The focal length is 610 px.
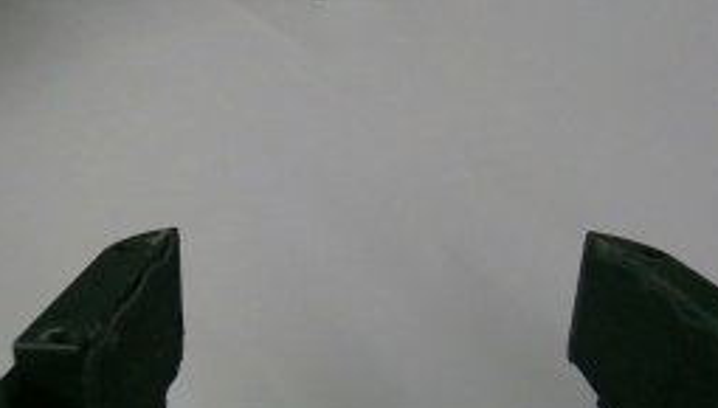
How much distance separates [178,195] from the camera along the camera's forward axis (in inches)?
9.86

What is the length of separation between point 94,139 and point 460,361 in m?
0.193

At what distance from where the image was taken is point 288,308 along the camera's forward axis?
0.691 feet

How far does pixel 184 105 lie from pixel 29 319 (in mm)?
123

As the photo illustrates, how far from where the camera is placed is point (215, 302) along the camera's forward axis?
21.4cm

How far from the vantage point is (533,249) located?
22.2cm

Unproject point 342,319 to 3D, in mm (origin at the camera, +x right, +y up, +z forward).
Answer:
(-6, -39, 207)

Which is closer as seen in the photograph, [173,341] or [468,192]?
[173,341]

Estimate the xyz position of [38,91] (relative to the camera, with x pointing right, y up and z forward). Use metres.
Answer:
(-0.166, 0.058, 0.306)

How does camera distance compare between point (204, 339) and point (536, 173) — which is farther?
point (536, 173)

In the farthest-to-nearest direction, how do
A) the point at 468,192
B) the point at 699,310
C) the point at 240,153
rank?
the point at 240,153
the point at 468,192
the point at 699,310

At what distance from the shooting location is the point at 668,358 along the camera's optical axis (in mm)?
78

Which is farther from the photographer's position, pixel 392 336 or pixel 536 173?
pixel 536 173

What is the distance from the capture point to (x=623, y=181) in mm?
240

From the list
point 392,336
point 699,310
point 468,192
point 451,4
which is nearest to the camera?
point 699,310

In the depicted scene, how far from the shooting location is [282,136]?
0.270m

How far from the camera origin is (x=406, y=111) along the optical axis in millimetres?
275

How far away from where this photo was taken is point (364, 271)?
8.63 inches

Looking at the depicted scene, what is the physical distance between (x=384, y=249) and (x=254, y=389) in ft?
0.226

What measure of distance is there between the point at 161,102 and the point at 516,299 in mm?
189

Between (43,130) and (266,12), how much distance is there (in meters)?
0.133

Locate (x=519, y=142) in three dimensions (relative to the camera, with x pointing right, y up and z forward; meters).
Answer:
(0.066, 0.025, 0.258)

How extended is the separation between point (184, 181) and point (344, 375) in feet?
0.371
